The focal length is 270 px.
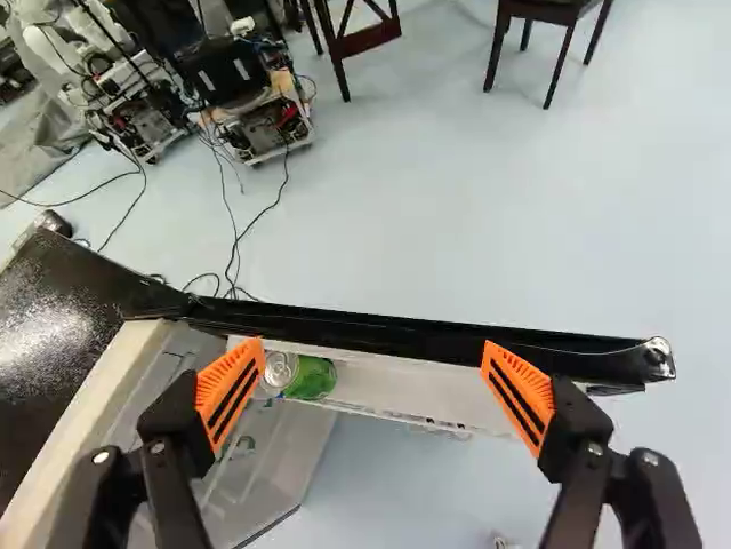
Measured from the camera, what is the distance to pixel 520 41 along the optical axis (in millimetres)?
1656

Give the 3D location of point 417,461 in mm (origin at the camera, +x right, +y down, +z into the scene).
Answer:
(133, 568, 885)

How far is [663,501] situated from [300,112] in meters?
1.72

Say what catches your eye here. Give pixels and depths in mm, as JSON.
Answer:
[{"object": "open fridge door", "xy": [399, 336], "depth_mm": 258}, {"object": "green drink", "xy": [314, 379], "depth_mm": 343}]

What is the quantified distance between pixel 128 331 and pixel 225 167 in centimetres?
178.9

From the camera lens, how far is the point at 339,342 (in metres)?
0.27

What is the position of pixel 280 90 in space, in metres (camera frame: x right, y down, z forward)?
(-0.447, -0.909, 1.265)

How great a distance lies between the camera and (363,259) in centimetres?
126.3

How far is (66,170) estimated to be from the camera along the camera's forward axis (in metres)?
2.14

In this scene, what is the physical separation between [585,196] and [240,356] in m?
1.47

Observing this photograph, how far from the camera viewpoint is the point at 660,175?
1135 millimetres

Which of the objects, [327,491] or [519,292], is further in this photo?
[519,292]

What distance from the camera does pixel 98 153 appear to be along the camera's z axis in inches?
83.98

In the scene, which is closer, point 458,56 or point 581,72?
point 581,72

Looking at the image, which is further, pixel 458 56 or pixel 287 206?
pixel 458 56

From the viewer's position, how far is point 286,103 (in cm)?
139.1

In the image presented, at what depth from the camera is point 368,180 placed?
1.45m

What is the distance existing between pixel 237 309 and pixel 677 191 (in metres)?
1.65
